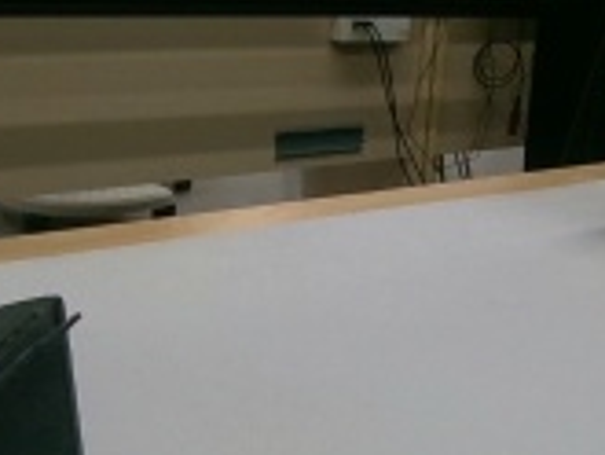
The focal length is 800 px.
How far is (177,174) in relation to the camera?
5.354 feet

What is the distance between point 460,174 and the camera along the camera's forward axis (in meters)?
1.901

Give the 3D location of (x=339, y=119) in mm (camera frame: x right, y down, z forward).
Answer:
(84, -233, 1737)

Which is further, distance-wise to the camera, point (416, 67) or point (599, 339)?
point (416, 67)

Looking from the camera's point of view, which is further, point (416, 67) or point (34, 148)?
point (416, 67)

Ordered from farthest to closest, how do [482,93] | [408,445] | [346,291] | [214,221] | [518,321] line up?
[482,93] > [214,221] > [346,291] > [518,321] > [408,445]

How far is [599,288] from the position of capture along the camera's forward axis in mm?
447

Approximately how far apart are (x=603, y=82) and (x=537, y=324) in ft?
4.125

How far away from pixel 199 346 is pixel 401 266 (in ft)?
0.491

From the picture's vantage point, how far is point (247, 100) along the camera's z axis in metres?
1.632

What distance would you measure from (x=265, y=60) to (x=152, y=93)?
0.237 meters

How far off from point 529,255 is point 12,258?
32.6 cm

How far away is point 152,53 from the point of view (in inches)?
59.66

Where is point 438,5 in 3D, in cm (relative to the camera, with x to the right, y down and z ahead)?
(23.9, -38.6, 139.0)

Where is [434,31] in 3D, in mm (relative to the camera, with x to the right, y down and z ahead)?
(292, -428, 1743)

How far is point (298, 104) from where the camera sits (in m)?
1.684

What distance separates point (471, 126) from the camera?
6.142ft

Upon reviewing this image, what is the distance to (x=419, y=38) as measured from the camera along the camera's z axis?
1735mm

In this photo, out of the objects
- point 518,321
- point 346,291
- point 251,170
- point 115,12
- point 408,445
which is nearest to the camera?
point 408,445

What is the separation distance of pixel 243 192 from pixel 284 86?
0.712m

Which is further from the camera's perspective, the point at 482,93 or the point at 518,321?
the point at 482,93

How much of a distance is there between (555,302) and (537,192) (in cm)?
21.5

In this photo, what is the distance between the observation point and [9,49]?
4.625ft
